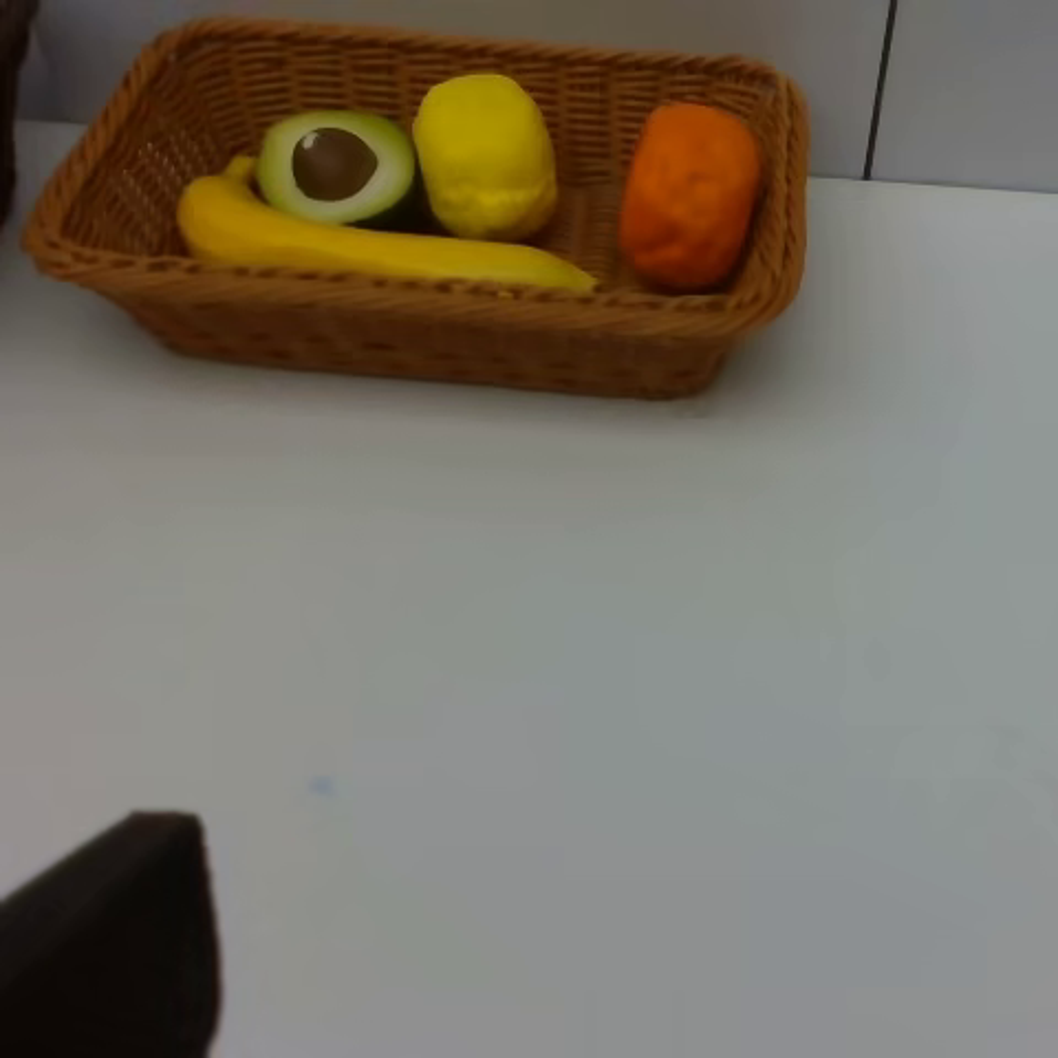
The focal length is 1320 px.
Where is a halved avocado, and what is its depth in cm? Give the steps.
Pixel: (336, 166)
Edge pixels: (259, 161), (415, 173)
Size in pixels = sqrt((415 - 259)^2 + (173 - 161)^2) = 156 px
Physical size: about 6.8 cm
Depth = focal length * physical size / size in pixels = 1320 * 6.8 / 156 = 57.5 cm
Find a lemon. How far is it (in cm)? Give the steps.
Pixel: (481, 133)
Edge pixels: (466, 75), (507, 238)
Size in pixels = sqrt((507 - 466)^2 + (238 - 75)^2) = 168 px
Physical size: about 7.3 cm
Depth = focal length * physical size / size in pixels = 1320 * 7.3 / 168 = 57.4 cm
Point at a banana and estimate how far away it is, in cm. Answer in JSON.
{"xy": [228, 225], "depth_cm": 54.2}
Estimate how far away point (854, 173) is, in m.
0.678
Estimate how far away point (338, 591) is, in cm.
48.2
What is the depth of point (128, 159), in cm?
55.6
